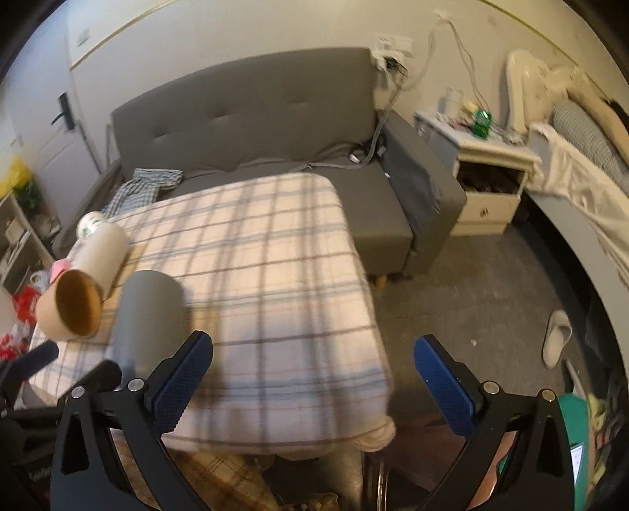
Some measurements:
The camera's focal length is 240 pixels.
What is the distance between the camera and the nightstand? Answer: approximately 36.4 inches
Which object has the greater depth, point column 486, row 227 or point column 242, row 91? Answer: point column 486, row 227
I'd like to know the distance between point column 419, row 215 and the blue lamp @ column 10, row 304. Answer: not in the image
